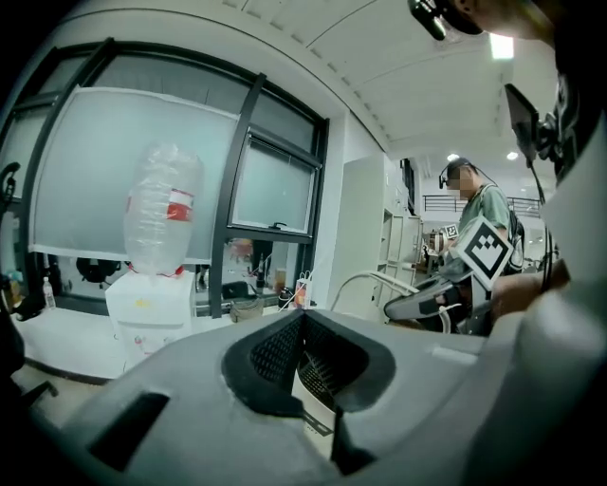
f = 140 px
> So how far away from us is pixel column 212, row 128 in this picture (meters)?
Close to 0.839 m.
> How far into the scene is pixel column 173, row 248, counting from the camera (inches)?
Estimated at 15.7 in.
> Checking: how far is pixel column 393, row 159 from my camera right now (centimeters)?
Roughly 225.0 cm from the viewpoint.
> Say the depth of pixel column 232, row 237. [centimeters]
Looks like 100.9 cm.
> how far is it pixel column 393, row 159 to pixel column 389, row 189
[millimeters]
The distance is about 1794 mm.
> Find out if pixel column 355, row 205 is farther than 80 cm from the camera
Yes
